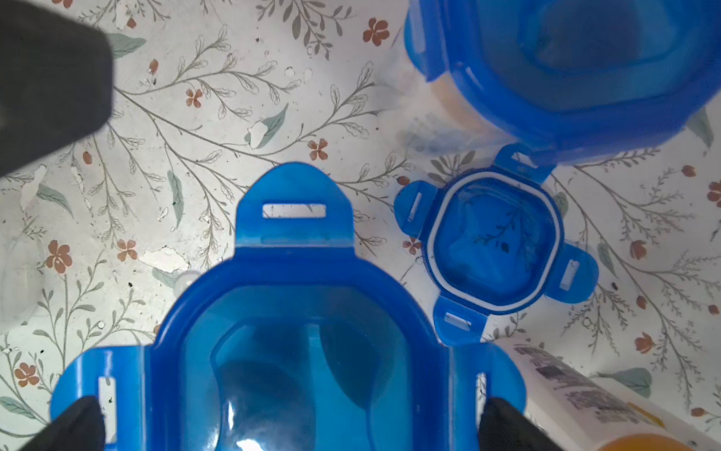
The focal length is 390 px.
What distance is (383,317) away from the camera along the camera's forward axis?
0.107m

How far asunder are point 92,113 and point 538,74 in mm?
107

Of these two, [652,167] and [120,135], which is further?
[652,167]

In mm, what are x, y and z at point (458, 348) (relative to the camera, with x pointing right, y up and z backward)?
(25, -31, -113)

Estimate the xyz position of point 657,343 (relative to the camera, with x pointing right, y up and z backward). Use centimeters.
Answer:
(18.5, -6.9, -28.9)

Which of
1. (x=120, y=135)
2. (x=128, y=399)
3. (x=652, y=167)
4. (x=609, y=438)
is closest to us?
(x=128, y=399)

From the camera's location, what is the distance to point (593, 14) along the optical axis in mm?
112

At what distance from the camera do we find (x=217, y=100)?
236 mm

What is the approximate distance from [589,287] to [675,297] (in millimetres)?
62

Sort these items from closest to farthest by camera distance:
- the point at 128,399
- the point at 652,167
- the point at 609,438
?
the point at 128,399 < the point at 609,438 < the point at 652,167

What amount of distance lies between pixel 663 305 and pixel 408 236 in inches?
6.60

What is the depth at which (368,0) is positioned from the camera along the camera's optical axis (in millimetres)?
246

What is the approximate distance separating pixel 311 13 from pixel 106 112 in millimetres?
218

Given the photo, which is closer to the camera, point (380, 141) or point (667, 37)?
point (667, 37)

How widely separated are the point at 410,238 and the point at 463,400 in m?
0.151

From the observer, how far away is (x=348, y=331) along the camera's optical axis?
10.6cm

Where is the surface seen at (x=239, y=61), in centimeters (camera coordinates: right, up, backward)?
(-7.9, 10.0, -23.6)

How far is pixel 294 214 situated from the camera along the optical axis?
0.106 metres

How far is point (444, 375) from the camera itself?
11.2 cm

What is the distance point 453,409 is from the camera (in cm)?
11.2

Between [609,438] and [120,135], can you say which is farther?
[120,135]

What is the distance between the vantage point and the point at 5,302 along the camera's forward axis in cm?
21.9

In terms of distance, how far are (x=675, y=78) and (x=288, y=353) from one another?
12.4 centimetres
